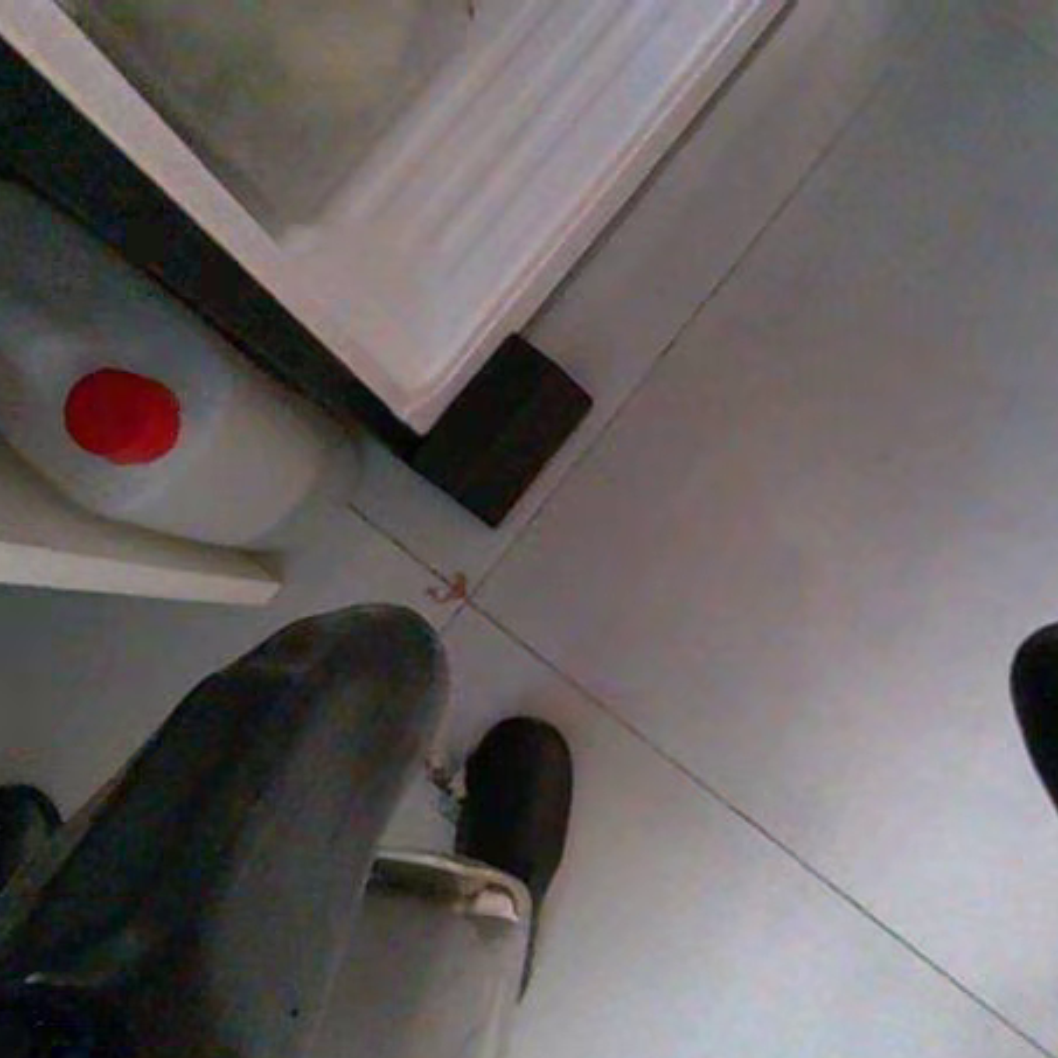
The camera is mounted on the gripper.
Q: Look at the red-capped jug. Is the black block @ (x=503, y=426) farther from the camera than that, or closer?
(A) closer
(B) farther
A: B
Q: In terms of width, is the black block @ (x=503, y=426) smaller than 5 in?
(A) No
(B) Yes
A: B
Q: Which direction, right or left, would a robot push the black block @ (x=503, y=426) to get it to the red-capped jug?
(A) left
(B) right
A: A
